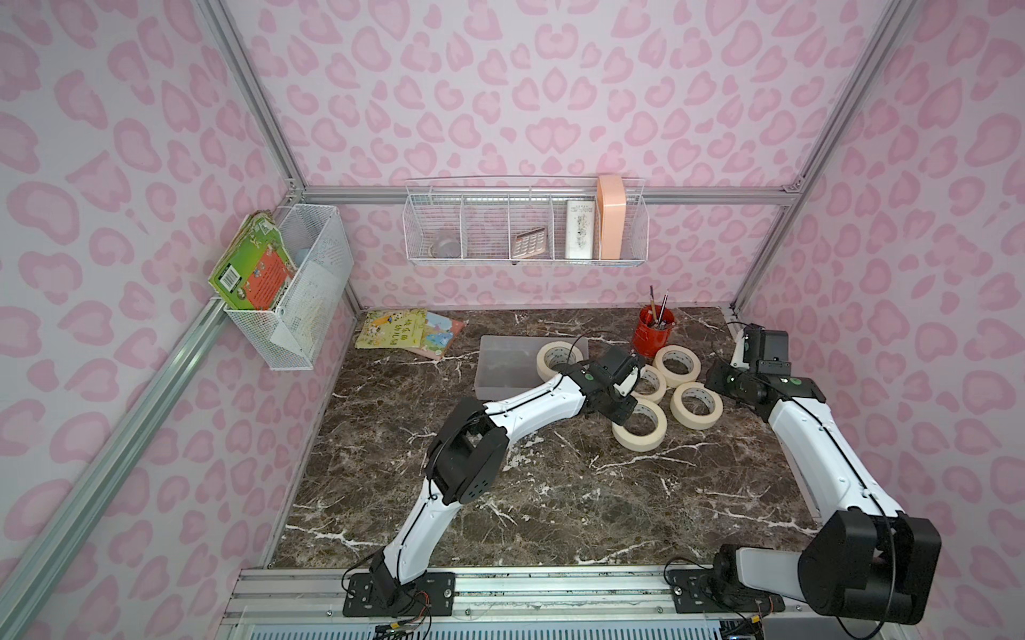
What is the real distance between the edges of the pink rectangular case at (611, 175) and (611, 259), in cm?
18.1
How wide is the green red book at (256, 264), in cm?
14.0
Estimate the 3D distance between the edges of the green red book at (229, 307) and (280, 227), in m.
0.187
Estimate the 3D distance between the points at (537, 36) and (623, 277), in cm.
64.2
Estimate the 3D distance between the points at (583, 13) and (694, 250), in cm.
64.6
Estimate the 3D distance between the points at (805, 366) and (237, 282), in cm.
125.2
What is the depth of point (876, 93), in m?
0.779
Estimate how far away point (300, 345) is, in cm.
76.4
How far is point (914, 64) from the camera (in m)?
0.707
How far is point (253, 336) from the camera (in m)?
0.741
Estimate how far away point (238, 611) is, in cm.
74.0
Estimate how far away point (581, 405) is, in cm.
66.8
